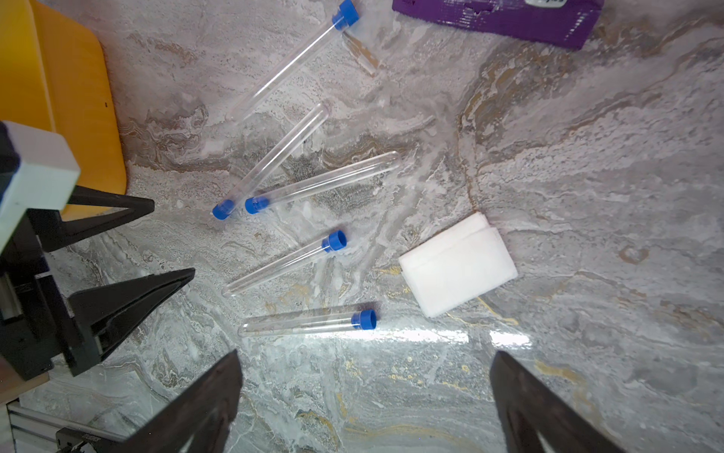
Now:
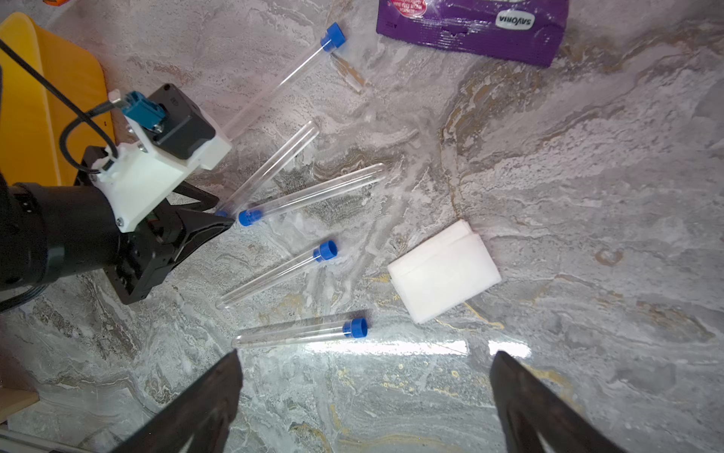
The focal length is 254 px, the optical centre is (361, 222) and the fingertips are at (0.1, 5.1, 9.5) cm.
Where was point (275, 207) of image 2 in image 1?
[282, 195]
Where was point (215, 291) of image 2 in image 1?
[221, 279]
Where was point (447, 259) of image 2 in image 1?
[461, 252]
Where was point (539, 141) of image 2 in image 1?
[565, 131]
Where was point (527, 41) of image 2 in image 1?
[558, 20]
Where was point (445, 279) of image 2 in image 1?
[458, 273]
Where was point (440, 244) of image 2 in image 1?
[455, 237]
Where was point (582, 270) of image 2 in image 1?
[604, 267]
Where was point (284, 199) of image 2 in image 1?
[292, 187]
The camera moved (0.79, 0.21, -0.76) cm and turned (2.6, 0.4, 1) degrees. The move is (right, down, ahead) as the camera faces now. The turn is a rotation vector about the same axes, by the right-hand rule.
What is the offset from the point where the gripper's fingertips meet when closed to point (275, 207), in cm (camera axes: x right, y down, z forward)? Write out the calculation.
Match in image 1: (282, 195)
Lens distortion: small
Without the rotation = (282, 195) rotated by (-2.6, -0.4, -1) degrees = (280, 208)
Shift in x = 280 − 275 = 5 px, too small to triangulate
Depth by eye ≈ 25.3 cm
Right of the camera ≈ -8.6 cm
Down from the camera ≈ -1.3 cm
Offset = (right, down, depth) − fingertips = (-8.6, -1.3, 25.3) − (0.1, 5.1, 9.5) = (-8.7, -6.4, 15.8) cm
Between the fingers? no
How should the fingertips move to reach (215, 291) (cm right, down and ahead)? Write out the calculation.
Match in image 1: (221, 279)
Lens distortion: small
Without the rotation = (221, 279) rotated by (-2.6, -0.4, -1) degrees = (218, 294)
Shift in x = 218 − 215 = 3 px, too small to triangulate
Depth by eye ≈ 29.9 cm
Right of the camera ≈ -17.3 cm
Down from the camera ≈ 7.6 cm
Offset = (right, down, depth) − fingertips = (-17.3, 7.6, 29.9) − (0.1, 5.1, 9.5) = (-17.4, 2.5, 20.4) cm
Between the fingers? no
